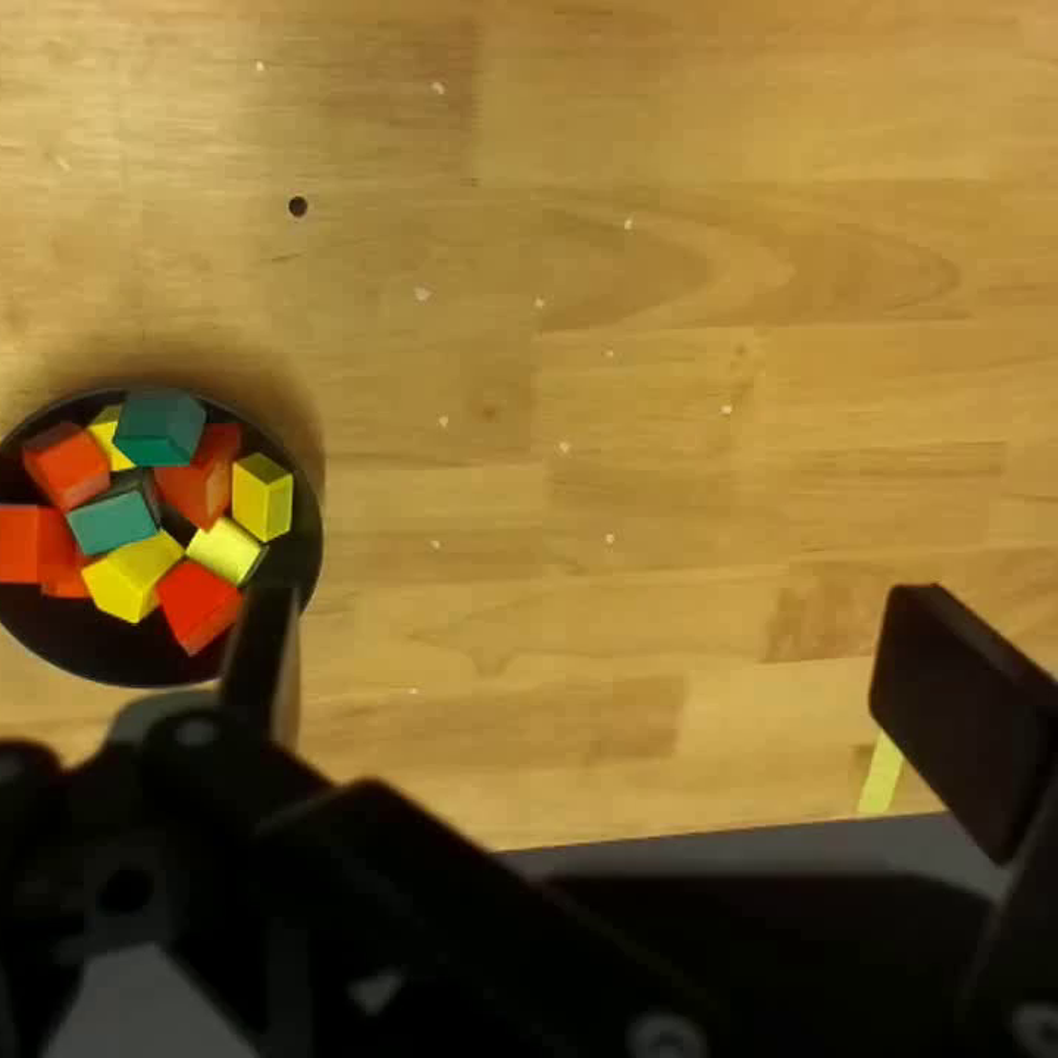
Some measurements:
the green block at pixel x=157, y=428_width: 4.0 cm
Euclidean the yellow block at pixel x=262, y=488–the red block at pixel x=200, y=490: 3.2 cm
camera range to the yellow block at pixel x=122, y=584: 55.9 cm
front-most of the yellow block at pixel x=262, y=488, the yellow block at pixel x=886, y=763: the yellow block at pixel x=262, y=488
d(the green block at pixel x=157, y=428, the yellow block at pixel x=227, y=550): 7.6 cm
